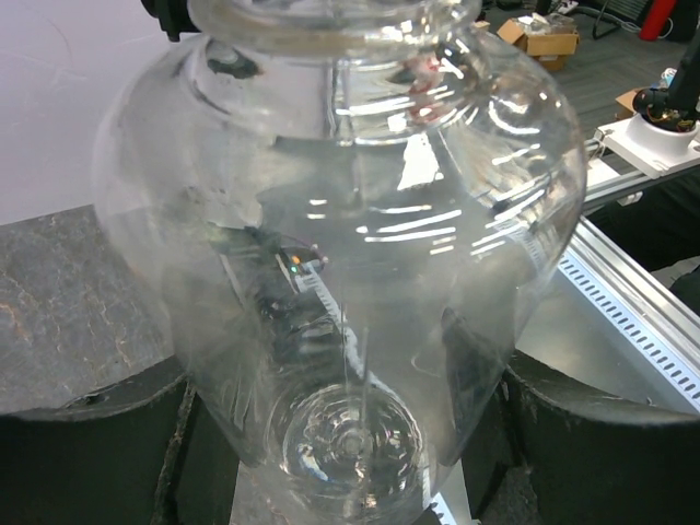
excess range of pixel (617, 50) relative to pixel (666, 170) = 225.2 cm
more distant of pixel (684, 152) / pixel (26, 43) = Pixel (684, 152)
pixel (4, 196) depth estimate = 69.8 cm
range to pixel (541, 35) = 258.8 cm
